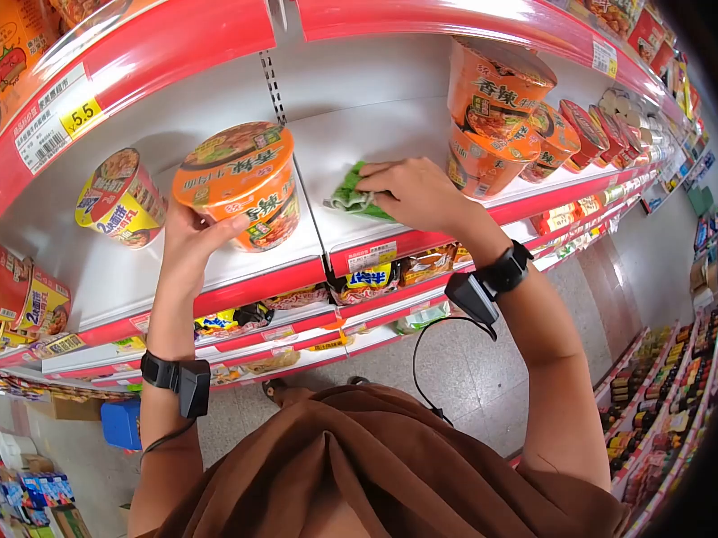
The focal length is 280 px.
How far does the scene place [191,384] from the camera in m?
0.218

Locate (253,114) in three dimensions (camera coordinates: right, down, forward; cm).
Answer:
(-17.2, -26.7, 39.5)

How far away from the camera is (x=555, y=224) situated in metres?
0.677

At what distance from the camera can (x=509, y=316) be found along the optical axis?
28.2 centimetres

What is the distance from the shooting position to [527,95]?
208 millimetres

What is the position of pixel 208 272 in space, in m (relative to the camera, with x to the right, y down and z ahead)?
(-0.197, 0.006, 0.325)

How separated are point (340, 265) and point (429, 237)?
127mm

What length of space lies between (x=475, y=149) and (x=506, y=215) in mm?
151

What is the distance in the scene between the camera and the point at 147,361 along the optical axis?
0.719ft

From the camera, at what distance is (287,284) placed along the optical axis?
1.105ft

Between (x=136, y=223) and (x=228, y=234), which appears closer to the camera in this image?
(x=228, y=234)

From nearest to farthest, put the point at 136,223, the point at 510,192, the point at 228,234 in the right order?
the point at 228,234, the point at 136,223, the point at 510,192

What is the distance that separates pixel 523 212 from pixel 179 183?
496mm

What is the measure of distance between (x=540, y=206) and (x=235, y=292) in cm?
50.3

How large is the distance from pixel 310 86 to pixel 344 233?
0.272 meters

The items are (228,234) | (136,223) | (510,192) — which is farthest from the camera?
(510,192)

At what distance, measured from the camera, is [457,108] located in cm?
28.4

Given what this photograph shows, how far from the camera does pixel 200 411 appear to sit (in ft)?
0.770

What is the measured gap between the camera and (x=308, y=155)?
15.60 inches

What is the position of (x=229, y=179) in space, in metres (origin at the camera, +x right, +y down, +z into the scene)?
(-0.116, -0.082, 0.222)

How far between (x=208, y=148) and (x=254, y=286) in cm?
17.9

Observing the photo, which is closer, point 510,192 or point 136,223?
point 136,223
